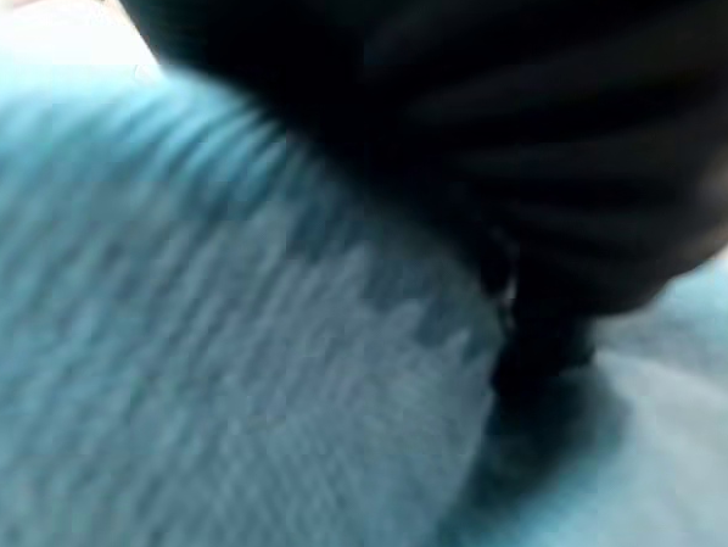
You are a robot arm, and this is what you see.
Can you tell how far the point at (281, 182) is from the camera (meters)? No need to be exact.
0.07
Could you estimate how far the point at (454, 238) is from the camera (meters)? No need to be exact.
0.08
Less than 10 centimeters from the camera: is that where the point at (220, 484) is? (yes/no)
Yes
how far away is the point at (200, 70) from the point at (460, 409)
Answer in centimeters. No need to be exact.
9
